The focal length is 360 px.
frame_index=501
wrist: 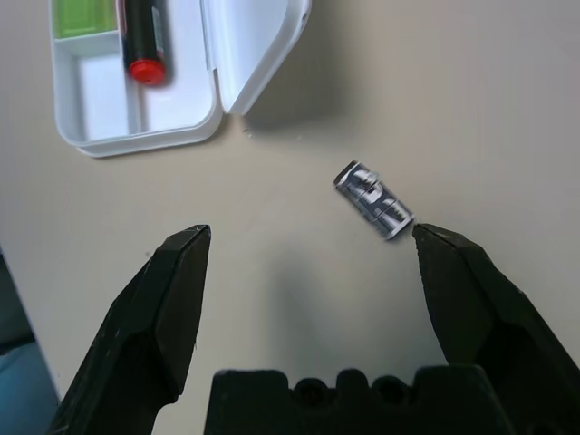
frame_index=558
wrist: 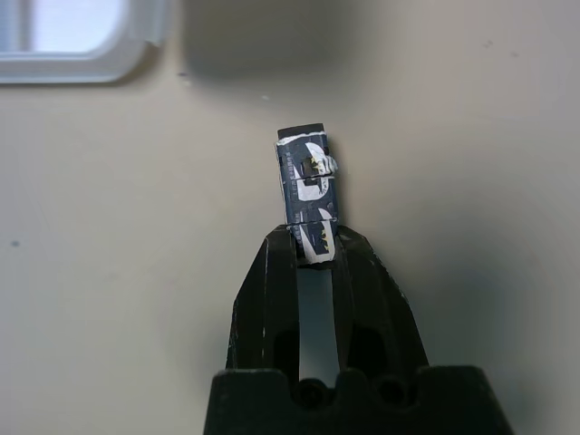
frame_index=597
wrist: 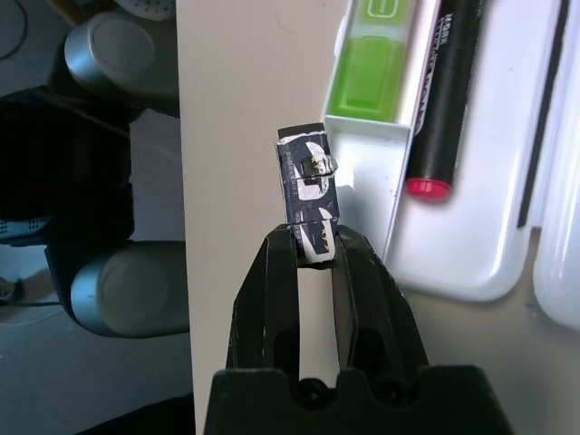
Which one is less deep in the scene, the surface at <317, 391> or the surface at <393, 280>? surface at <317, 391>
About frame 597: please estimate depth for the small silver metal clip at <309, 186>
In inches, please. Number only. 4.4
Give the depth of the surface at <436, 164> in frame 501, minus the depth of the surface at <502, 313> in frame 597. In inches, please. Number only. 2.1
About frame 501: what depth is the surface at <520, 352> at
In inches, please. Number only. 2.9
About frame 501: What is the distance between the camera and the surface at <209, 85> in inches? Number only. 7.9
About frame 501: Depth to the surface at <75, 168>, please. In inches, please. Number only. 7.9
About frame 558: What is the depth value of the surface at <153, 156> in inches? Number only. 5.0
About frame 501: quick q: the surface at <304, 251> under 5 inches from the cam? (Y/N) N
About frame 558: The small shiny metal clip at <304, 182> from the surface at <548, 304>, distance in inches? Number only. 3.5
